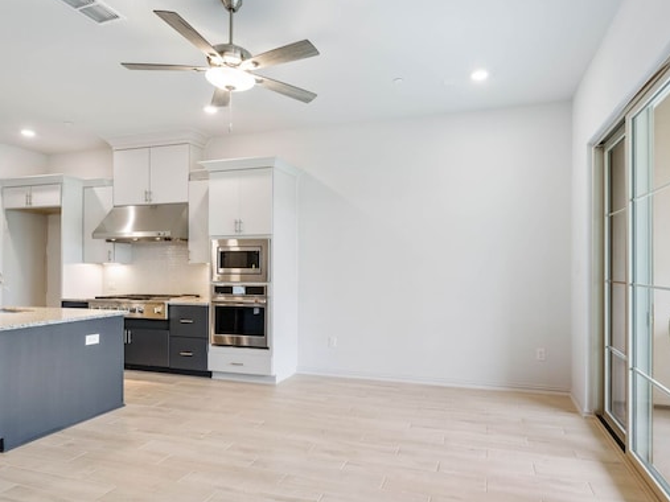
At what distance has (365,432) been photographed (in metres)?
3.22

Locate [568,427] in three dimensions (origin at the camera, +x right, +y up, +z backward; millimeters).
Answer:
(1835, -1382, -3198)

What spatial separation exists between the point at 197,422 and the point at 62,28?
3032 millimetres

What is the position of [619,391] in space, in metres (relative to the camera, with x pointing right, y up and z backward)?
(2.15, -1.06, -3.07)

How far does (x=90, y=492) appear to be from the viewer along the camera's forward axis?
2.41 meters

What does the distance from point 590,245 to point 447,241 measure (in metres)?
1.43

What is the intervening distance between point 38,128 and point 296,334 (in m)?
3.92

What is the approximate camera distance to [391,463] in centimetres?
269

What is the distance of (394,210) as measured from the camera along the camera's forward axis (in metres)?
4.72

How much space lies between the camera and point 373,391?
4289 millimetres

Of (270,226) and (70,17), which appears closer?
(70,17)

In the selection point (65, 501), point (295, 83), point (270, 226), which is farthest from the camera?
point (270, 226)

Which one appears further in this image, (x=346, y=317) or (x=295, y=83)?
(x=346, y=317)

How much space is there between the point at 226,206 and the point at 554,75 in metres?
3.51

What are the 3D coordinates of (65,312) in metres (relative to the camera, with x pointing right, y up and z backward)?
(-2.29, -0.53, -3.77)

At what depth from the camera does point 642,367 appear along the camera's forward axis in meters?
2.48

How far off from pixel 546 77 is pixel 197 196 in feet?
12.9

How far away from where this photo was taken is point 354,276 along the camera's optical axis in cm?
486

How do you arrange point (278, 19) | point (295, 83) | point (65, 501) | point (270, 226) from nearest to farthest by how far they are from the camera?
point (65, 501)
point (278, 19)
point (295, 83)
point (270, 226)

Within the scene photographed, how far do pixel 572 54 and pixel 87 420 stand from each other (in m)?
4.84

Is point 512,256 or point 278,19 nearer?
point 278,19

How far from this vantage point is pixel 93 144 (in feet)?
19.7

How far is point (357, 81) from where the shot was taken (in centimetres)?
382
